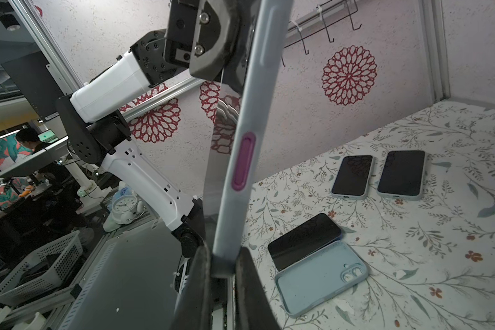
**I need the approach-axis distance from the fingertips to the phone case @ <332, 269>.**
About 7.0 inches along the axis.

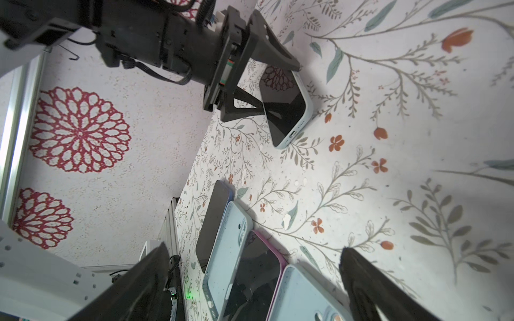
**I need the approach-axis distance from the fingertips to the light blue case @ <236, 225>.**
About 5.6 inches along the axis.

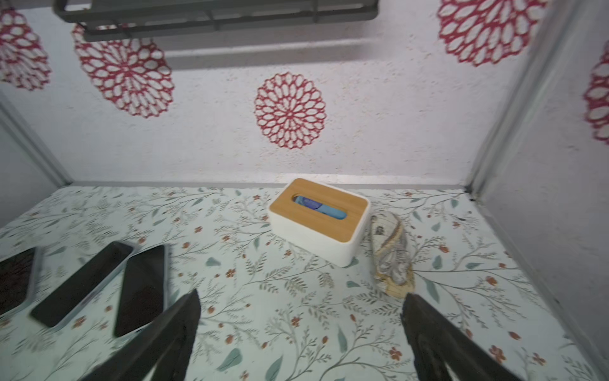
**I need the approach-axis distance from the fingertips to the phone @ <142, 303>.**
About 6.6 inches along the axis.

